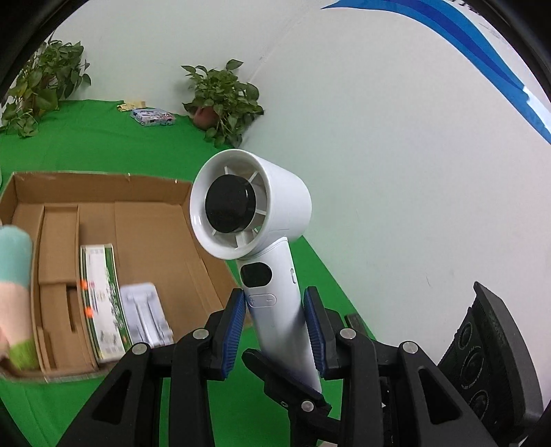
Can you tell how far the spot at <265, 317> is from the camera? I need it in metres.
0.113 m
How much further away from here is the spot at <371, 118> than the spot at <202, 177>? I need it in metres.
0.507 m
Estimate depth: the spot at <436, 208>. I need it in metres.
0.528 m
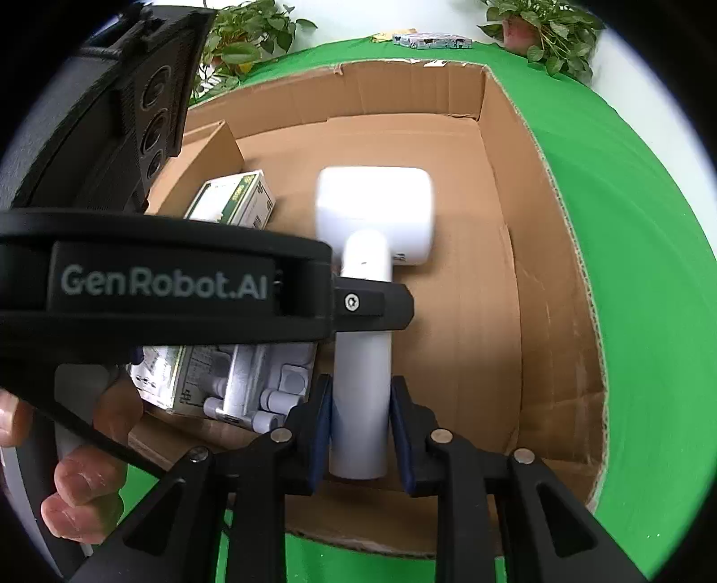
Can you tell how far the spot at <297, 322> is from the camera? I need it in metres.
0.063 m
How much further away from here is the spot at <266, 357> than the spot at <292, 329>? I need it in metres.
0.068 m
Estimate depth: the spot at <272, 454>. I need it in metres.
0.070 m
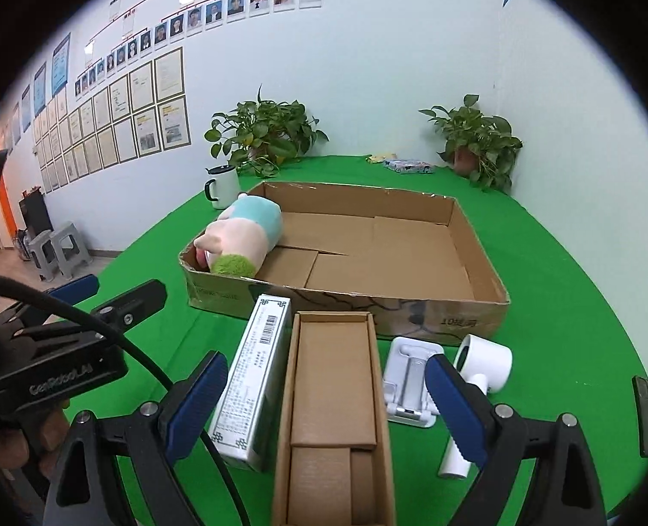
Can you tell how far the spot at <345, 208> is from the camera? I need it in metres.
0.574 m
How much further away from here is the spot at <286, 110> than the spot at <321, 345>? I need it in metres.
0.832 m
Estimate depth: the spot at <168, 176>. I need it in metres.
1.464 m
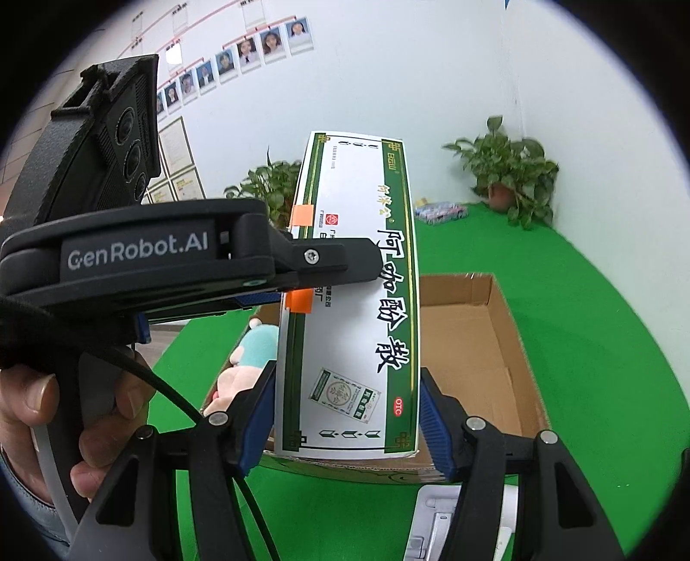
Can you tell how far the spot at <390, 222> is from the camera? I need it in metres.
0.133 m
How much further away from here is the spot at <436, 106> than the spot at <308, 380>? I need it in metres.
0.777 m
Estimate depth: the spot at <478, 374>. I need it in metres.
0.329 m
